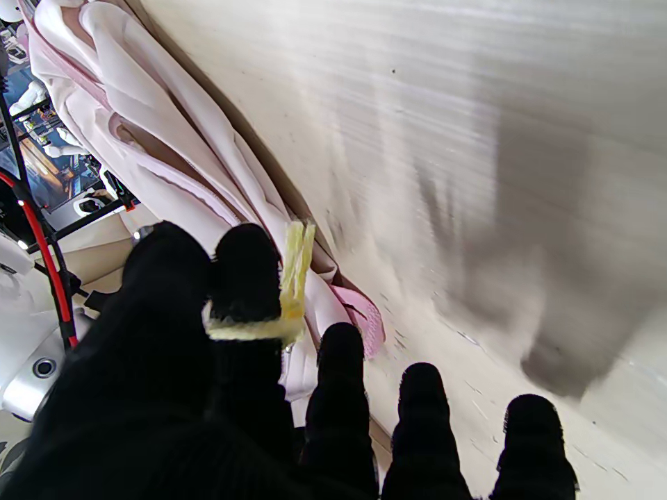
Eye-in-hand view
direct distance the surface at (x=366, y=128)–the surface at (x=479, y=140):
5.2 cm
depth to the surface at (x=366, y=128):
14.4 cm
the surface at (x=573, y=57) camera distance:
7.2 cm
